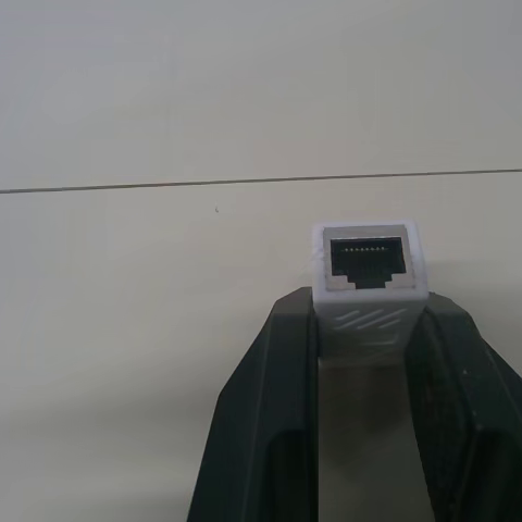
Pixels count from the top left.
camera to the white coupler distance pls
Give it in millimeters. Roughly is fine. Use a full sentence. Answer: In camera coordinates, the white coupler has a depth of 79 mm.
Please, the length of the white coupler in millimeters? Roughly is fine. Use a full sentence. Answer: The span of the white coupler along its longest direction is 30 mm.
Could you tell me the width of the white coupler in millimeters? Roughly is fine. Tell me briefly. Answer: The breadth of the white coupler is about 20 mm.
